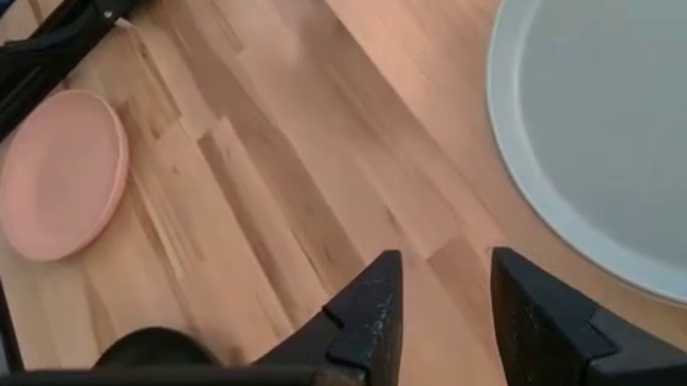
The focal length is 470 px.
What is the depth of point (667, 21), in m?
0.196
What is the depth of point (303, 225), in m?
0.431
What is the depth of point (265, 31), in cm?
49.2
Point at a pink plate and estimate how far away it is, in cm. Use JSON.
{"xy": [63, 181], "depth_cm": 55.6}
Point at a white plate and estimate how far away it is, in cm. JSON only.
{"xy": [674, 57], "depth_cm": 19.4}
